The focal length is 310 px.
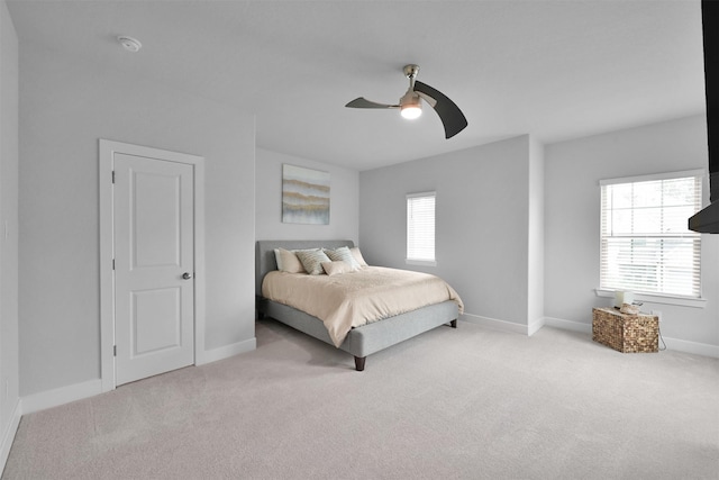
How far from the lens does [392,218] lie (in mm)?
5789

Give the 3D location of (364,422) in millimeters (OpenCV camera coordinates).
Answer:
(35, 1266, 2139)

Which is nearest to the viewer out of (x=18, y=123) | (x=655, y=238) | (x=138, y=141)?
(x=18, y=123)

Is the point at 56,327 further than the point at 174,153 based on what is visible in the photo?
No

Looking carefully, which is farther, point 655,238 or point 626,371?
point 655,238

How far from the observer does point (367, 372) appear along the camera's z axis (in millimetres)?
2926

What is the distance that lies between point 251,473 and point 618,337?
3.91 meters

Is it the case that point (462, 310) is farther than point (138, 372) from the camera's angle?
Yes

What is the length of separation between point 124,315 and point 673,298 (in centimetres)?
567

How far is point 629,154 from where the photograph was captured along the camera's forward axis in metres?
3.80

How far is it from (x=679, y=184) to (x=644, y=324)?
5.37 ft

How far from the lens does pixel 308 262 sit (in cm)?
456

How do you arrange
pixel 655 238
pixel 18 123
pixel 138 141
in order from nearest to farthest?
pixel 18 123, pixel 138 141, pixel 655 238

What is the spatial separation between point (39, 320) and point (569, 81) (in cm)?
462

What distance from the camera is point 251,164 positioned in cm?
338

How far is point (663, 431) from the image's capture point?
80.3 inches

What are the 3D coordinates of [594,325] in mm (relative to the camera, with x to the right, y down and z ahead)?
(2878, 1044, 3760)

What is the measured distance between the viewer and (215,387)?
2.60 meters

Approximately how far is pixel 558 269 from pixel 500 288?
890mm

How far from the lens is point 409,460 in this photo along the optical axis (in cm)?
178

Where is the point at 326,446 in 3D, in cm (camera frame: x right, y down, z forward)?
(-20, 127, 188)

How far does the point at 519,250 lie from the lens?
4.11 metres

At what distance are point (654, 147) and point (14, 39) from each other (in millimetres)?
6012
